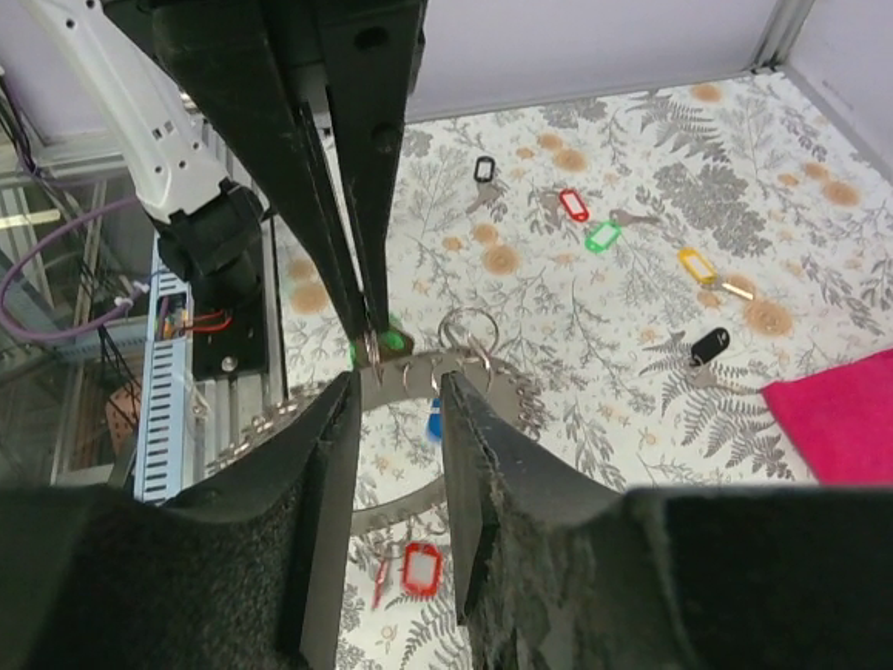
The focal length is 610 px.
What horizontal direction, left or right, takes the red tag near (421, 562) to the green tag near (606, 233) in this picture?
Right.
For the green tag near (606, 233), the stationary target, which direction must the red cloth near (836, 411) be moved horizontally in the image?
Left.
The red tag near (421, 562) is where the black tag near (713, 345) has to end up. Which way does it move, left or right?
Left.
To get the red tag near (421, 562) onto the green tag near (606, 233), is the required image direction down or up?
Up.
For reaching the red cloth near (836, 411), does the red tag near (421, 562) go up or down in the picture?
Up.
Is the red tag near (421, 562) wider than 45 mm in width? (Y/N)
N.
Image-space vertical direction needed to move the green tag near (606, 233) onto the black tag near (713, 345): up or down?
Down.
